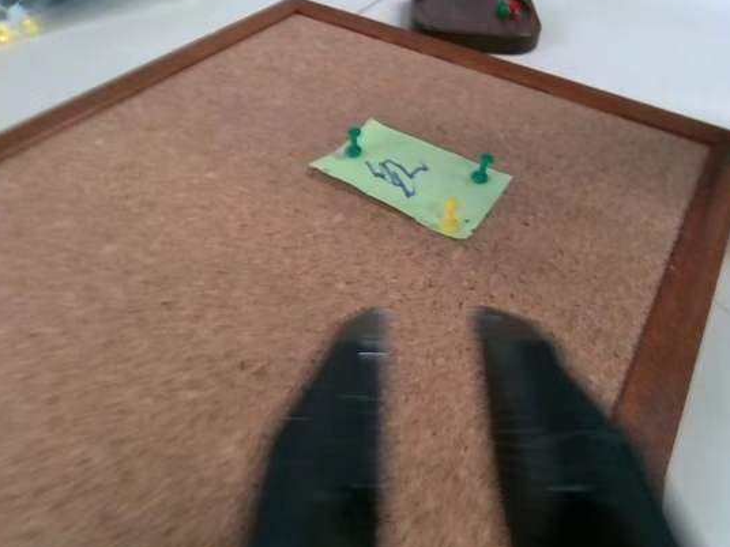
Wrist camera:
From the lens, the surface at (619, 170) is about 9.7 inches away.
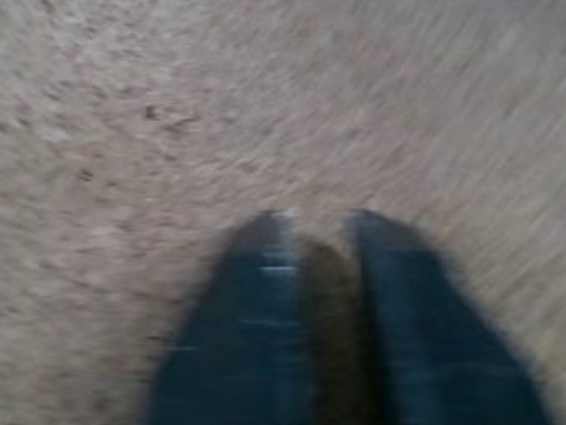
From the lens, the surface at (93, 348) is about 3.7 inches away.
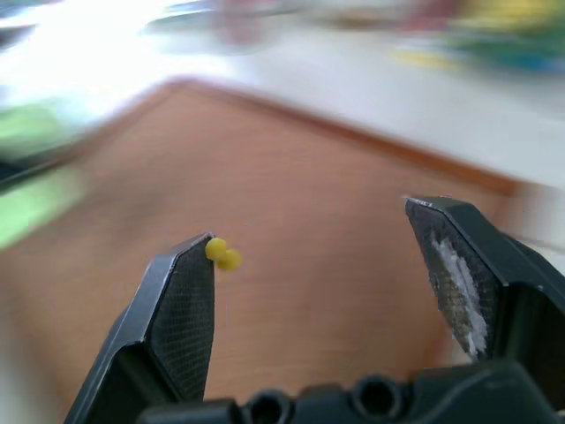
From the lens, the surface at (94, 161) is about 13.1 inches away.
